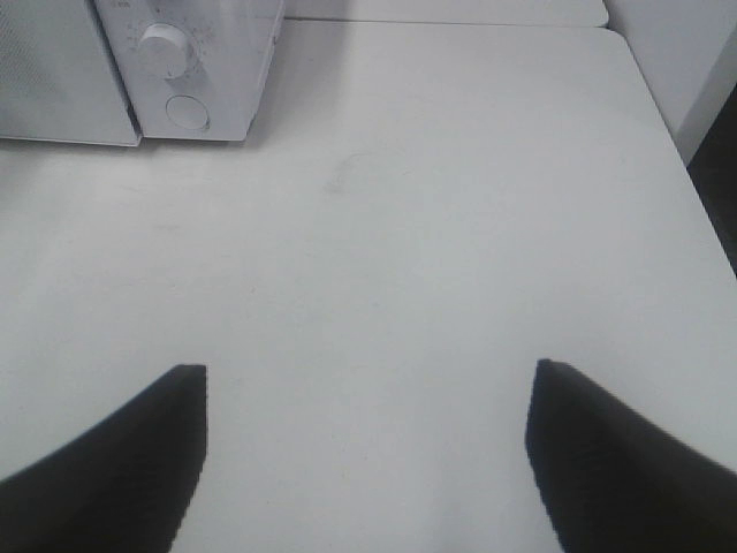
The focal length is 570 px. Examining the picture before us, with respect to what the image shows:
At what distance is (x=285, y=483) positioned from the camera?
0.343m

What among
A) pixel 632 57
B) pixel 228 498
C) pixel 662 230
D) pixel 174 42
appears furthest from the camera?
pixel 632 57

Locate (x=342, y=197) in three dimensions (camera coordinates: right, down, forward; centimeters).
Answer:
(-2.3, -4.9, 49.6)

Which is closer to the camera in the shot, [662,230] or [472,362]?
[472,362]

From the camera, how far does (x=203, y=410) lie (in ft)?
0.380

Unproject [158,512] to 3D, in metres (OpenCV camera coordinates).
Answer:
(-0.034, 0.042, 0.094)

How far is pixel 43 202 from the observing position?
0.490m

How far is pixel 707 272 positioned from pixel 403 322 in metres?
0.240

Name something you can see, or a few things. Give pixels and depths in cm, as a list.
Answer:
- microwave [218,58]: 45.3 cm

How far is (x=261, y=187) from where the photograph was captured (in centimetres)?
50.3

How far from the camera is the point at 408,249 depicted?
459 mm

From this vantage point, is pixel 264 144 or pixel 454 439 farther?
pixel 264 144

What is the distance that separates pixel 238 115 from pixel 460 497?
0.347 metres

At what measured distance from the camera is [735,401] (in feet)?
1.239

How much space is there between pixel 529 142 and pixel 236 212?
0.280 metres

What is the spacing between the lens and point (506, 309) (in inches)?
16.60

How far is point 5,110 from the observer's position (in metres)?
0.502

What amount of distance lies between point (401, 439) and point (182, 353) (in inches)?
6.32
